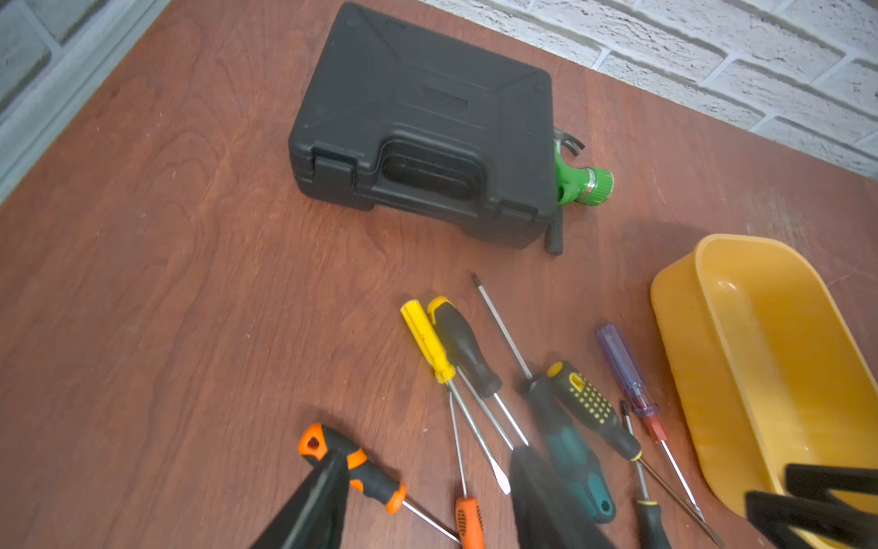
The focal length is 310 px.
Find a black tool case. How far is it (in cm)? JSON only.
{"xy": [422, 128], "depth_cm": 27.0}
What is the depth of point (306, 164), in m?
0.250
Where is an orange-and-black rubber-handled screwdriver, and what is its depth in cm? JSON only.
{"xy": [379, 487], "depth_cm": 21.2}
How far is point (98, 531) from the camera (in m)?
0.186
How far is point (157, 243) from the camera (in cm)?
25.2
